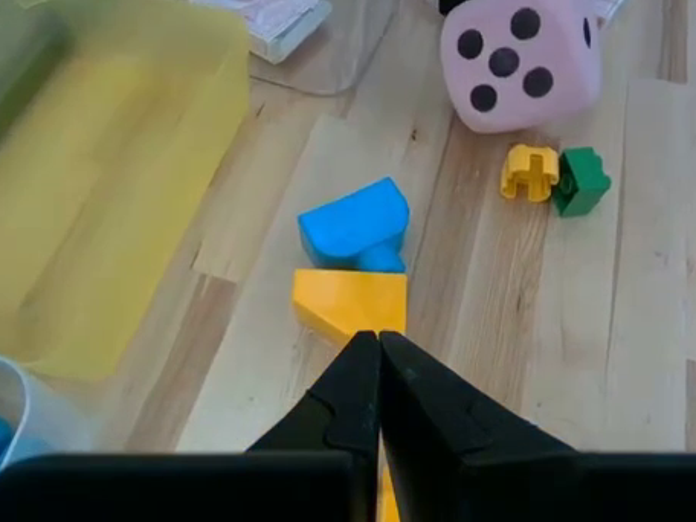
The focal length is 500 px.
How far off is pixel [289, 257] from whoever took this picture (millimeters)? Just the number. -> 318
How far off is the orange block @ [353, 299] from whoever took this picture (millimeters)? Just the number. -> 270
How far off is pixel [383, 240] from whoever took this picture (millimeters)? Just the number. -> 289
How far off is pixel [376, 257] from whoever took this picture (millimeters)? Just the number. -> 287
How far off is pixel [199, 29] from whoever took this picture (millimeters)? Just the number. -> 350
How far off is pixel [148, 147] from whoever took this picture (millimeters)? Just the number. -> 360
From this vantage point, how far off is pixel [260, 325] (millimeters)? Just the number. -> 297
